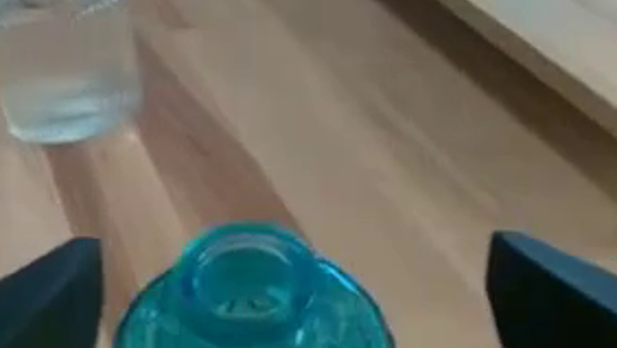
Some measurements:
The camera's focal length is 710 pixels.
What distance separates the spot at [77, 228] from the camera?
Looks like 29 cm.
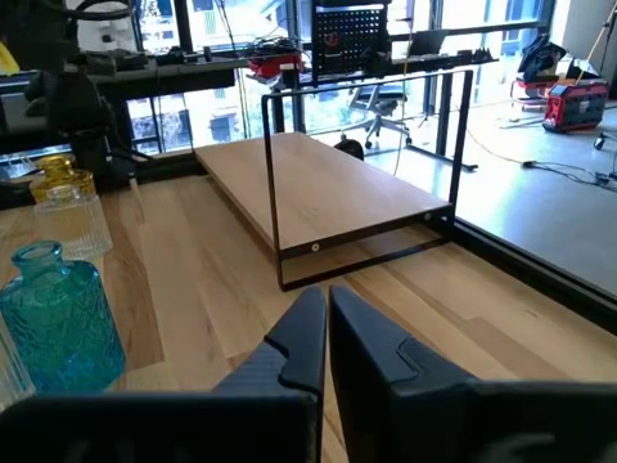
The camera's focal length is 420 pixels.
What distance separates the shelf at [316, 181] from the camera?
Looks like 53 cm.
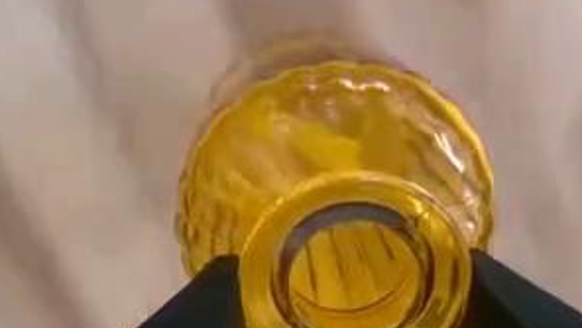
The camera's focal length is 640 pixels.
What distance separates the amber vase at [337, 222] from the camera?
Looks like 9 cm.
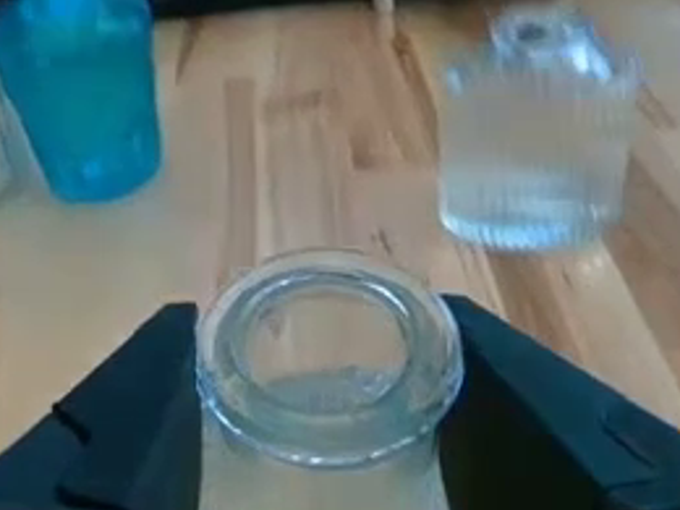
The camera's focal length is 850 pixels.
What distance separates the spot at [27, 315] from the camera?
Looks like 32 cm.
